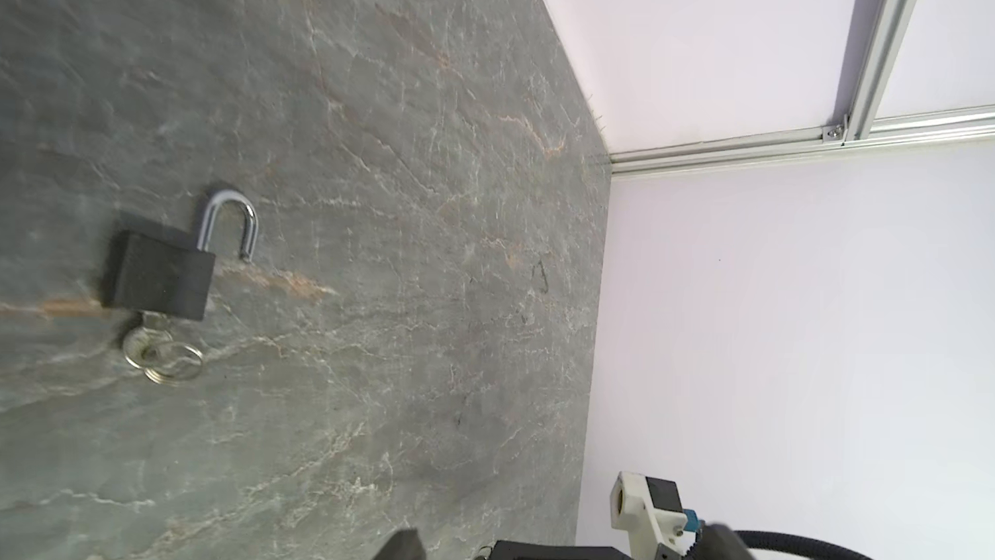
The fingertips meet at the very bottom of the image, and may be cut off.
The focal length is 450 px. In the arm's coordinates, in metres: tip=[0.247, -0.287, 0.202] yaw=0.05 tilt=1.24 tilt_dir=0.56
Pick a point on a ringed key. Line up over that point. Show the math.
Ringed key: at (152, 350)
Where the gripper would land: (66, 455)
Gap right in the image ≈ 0.024 m
Gap up in the image ≈ 0.033 m
Image right, in the arm's axes = (cos(yaw), sin(yaw)) = (cos(0.05), sin(0.05)) = (0.999, 0.050)
Image up, in the arm's axes = (-sin(yaw), cos(yaw)) = (-0.050, 0.999)
Move = gap right × image right + gap up × image up = 0.024 × (0.999, 0.050) + 0.033 × (-0.050, 0.999) = (0.022, 0.034) m
New position = tip + move = (0.247, -0.287) + (0.022, 0.034) = (0.269, -0.253) m
Distance to move = √(0.022² + 0.034²) = 0.040 m
Lined up before the move (within 0.02 m)? 0.040 ≥ 0.02, so no
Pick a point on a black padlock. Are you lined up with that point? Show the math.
Black padlock: at (159, 276)
Where the gripper would land: (66, 455)
Gap right in the image ≈ 0.020 m
Gap up in the image ≈ 0.061 m
Image right, in the arm's axes = (cos(yaw), sin(yaw)) = (cos(0.05), sin(0.05)) = (0.999, 0.050)
Image up, in the arm's axes = (-sin(yaw), cos(yaw)) = (-0.050, 0.999)
Move = gap right × image right + gap up × image up = 0.020 × (0.999, 0.050) + 0.061 × (-0.050, 0.999) = (0.017, 0.062) m
New position = tip + move = (0.247, -0.287) + (0.017, 0.062) = (0.264, -0.225) m
Distance to move = √(0.017² + 0.062²) = 0.064 m
Lined up (within 0.02 m)? 0.064 ≥ 0.02, so no
